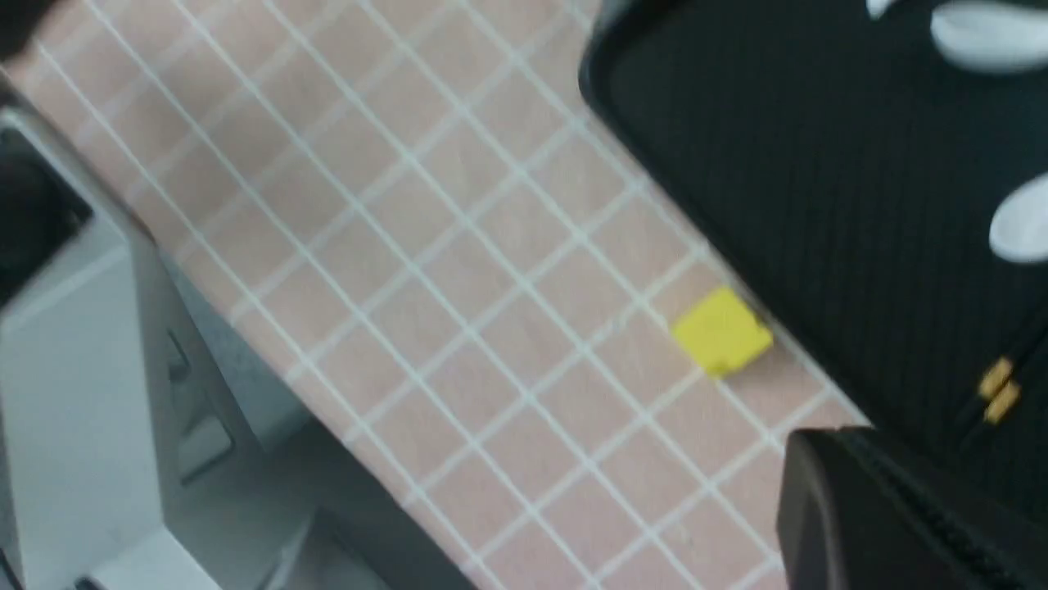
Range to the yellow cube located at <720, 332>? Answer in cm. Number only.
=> 35.1
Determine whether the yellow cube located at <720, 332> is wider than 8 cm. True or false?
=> False
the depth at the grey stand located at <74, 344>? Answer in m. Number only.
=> 0.454
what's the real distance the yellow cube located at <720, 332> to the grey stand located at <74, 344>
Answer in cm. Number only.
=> 38.3
